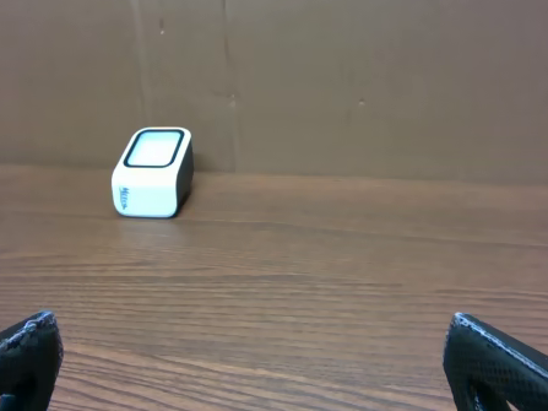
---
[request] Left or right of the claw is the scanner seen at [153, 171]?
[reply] left
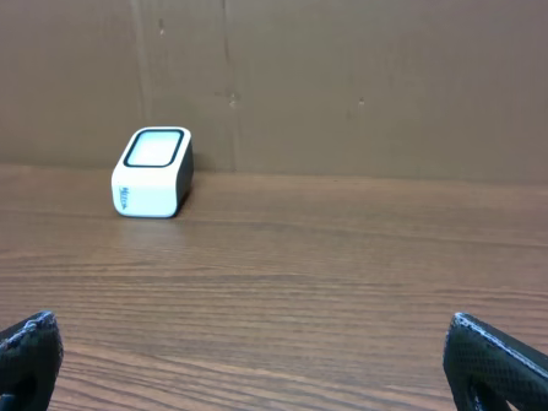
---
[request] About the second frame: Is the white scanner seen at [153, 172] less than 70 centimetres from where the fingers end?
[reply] yes
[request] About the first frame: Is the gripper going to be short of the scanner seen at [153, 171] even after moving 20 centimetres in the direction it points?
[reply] yes
